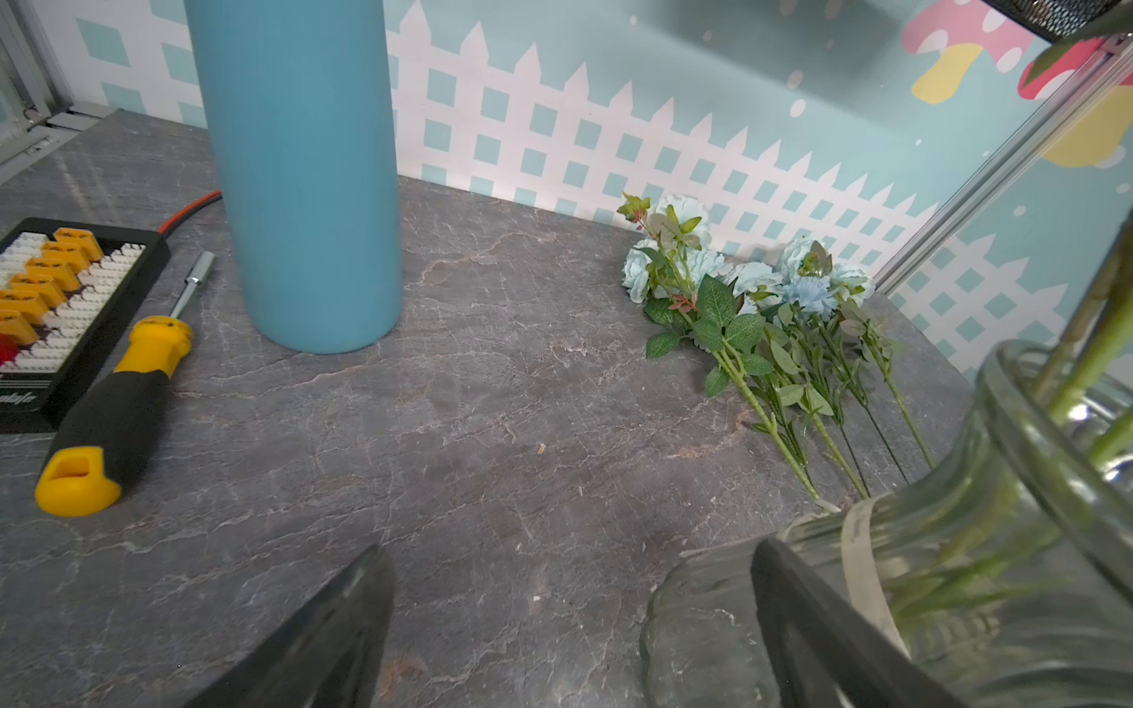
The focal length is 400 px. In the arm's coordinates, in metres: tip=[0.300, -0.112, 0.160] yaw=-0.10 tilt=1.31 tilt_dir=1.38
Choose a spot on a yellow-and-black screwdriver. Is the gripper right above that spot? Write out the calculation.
Yellow-and-black screwdriver: pixel (108, 433)
Where the gripper would land: (476, 686)
Offset right in the image ≈ -0.189 m
Offset up in the image ≈ 0.074 m
Image right, in the arm's axes = (cos(yaw), sin(yaw)) = (cos(-0.10), sin(-0.10)) = (0.995, -0.100)
Image up, in the arm's axes = (-sin(yaw), cos(yaw)) = (0.100, 0.995)
Move = offset right · image right + offset up · image up = -0.189 · (0.995, -0.100) + 0.074 · (0.100, 0.995) = (-0.181, 0.093) m
New position = tip + move = (0.300, -0.112) + (-0.181, 0.093) = (0.119, -0.019) m
Length of the move = √((-0.181)² + 0.093²) = 0.203 m
Lined up (within 0.02 m)? 0.203 ≥ 0.02, so no
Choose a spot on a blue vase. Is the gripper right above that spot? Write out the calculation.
Blue vase: pixel (292, 65)
Where the gripper would land: (476, 686)
Offset right in the image ≈ -0.133 m
Offset up in the image ≈ 0.163 m
Image right, in the arm's axes = (cos(yaw), sin(yaw)) = (cos(-0.10), sin(-0.10)) = (0.995, -0.100)
Image up, in the arm's axes = (-sin(yaw), cos(yaw)) = (0.100, 0.995)
Move = offset right · image right + offset up · image up = -0.133 · (0.995, -0.100) + 0.163 · (0.100, 0.995) = (-0.116, 0.175) m
New position = tip + move = (0.300, -0.112) + (-0.116, 0.175) = (0.184, 0.063) m
Length of the move = √((-0.116)² + 0.175²) = 0.210 m
Lined up (within 0.02 m)? 0.210 ≥ 0.02, so no
